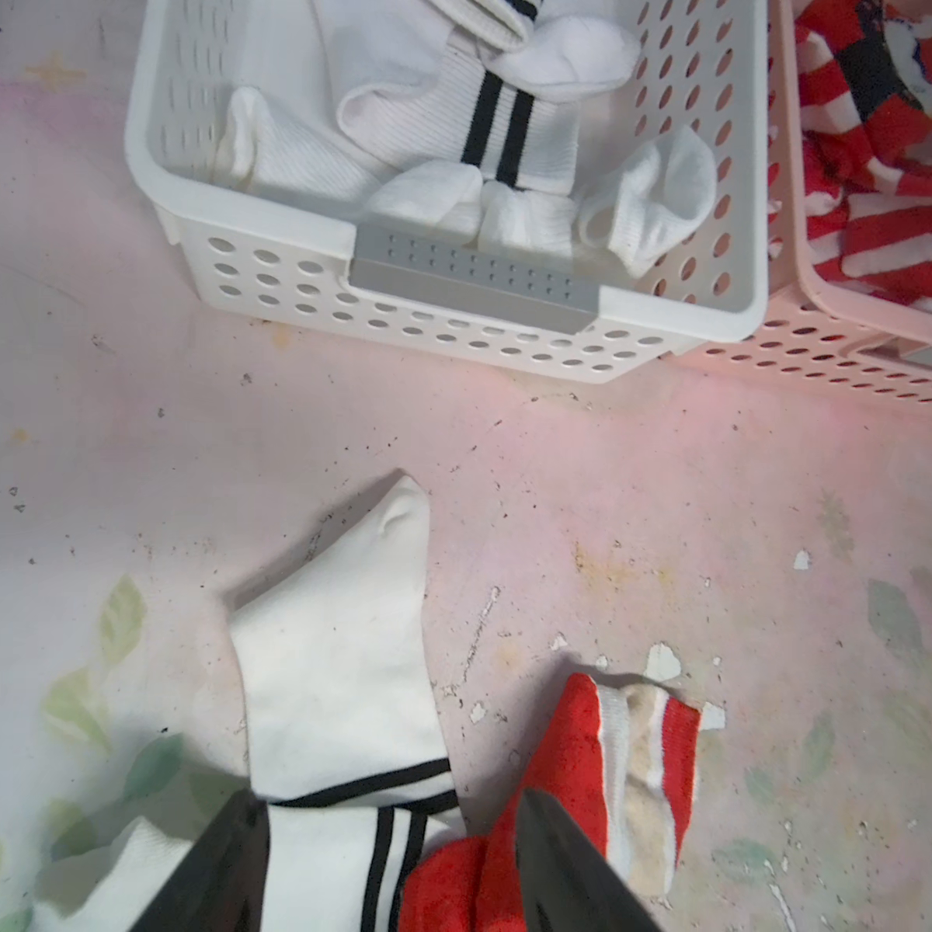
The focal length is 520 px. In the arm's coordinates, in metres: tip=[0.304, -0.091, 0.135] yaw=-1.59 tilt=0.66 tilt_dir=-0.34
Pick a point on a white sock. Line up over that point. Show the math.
White sock: pixel (335, 669)
Where the gripper would land: (324, 679)
Offset right in the picture ≈ 0.005 m
Offset up in the picture ≈ 0.003 m
Picture right, in the arm's axes = (cos(yaw), sin(yaw)) = (cos(-1.59), sin(-1.59)) = (-0.019, -1.000)
Picture up, in the arm's axes = (-sin(yaw), cos(yaw)) = (1.000, -0.019)
Move = offset right × picture right + offset up × picture up = 0.005 × (-0.019, -1.000) + 0.003 × (1.000, -0.019) = (0.003, -0.005) m
Target = tip + move = (0.304, -0.091) + (0.003, -0.005) = (0.307, -0.096) m
Length of the move = √(0.003² + (-0.005)²) = 0.006 m
Lined up before the move (within 0.02 m)? 0.006 < 0.02, so yes
